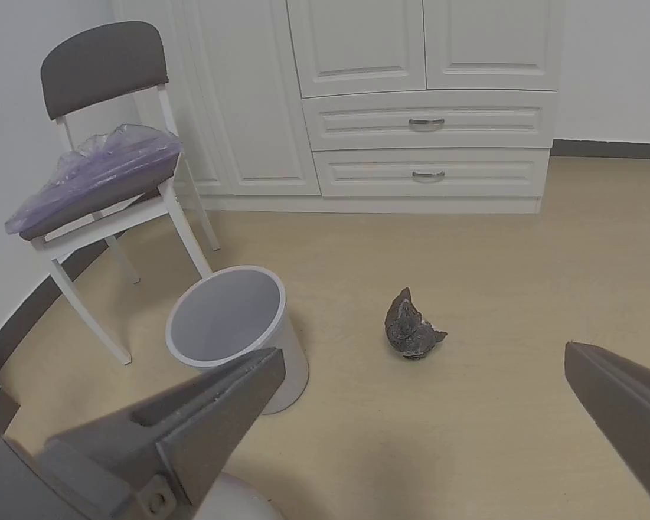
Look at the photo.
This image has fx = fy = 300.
Query: Along the viewing direction, how far away is pixel (320, 299) (centimeters)? Answer in JSON.
Result: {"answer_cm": 86.4}
Query: Would you say pixel (456, 129) is behind pixel (408, 25), depth-wise, from the camera's view? Answer in JSON.
Result: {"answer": true}
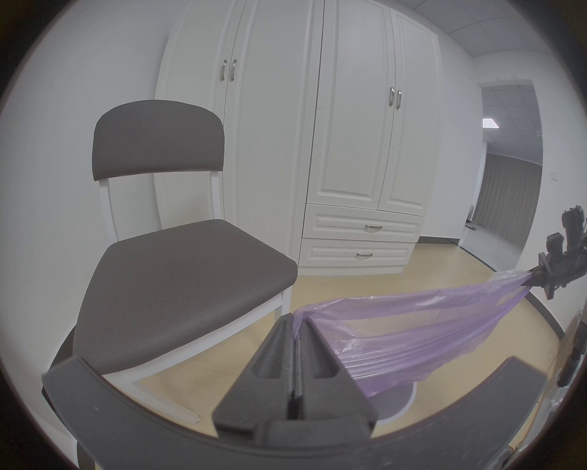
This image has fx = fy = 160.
Query: Along the viewing direction, how far away is pixel (369, 161) (centimeters)? Answer in JSON.
Result: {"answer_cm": 68.6}
Query: Would you say pixel (404, 258) is behind pixel (174, 248), depth-wise, from the camera's view? Answer in JSON.
Result: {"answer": true}
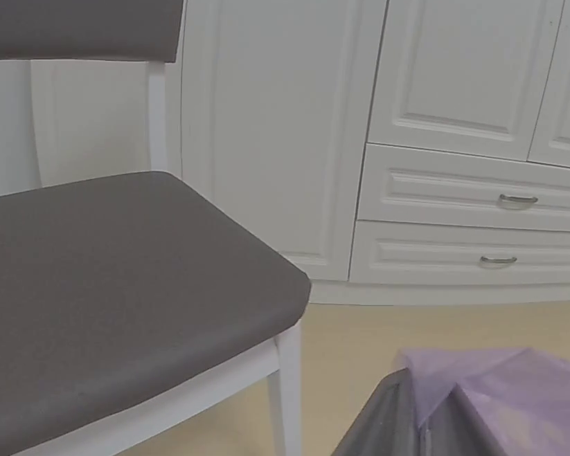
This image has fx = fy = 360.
Query: Along the viewing direction, how far away is pixel (566, 14) (centimeters)? Answer in JSON.
Result: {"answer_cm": 53.5}
Query: Would you say pixel (222, 228) is behind pixel (485, 144), depth-wise, from the camera's view? Answer in JSON.
Result: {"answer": false}
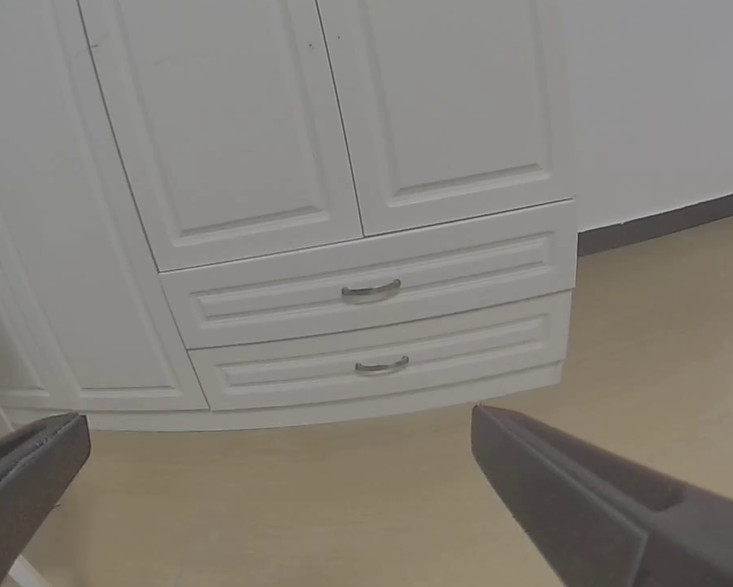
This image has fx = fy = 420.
Query: Along the viewing direction, how far away is pixel (385, 502) (centimeters)? Answer in JSON.
Result: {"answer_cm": 77.7}
Query: Would you say pixel (229, 433) is behind pixel (326, 116), depth-wise, from the camera's view? Answer in JSON.
Result: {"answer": true}
